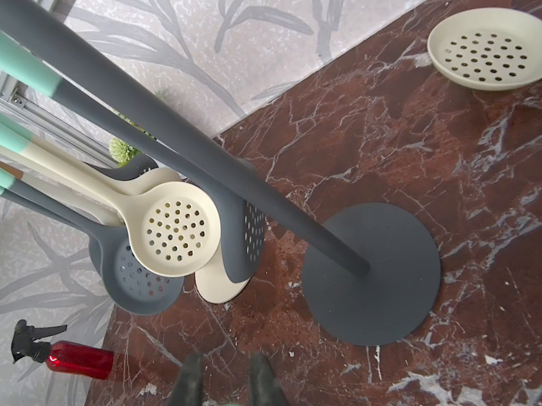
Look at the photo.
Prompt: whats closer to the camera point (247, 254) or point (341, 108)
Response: Looking at point (247, 254) and point (341, 108), what sits nearer the lens is point (247, 254).

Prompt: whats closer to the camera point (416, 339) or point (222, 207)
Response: Looking at point (416, 339) and point (222, 207), what sits nearer the lens is point (222, 207).

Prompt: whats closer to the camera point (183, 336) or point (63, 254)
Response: Looking at point (183, 336) and point (63, 254), what sits nearer the lens is point (183, 336).

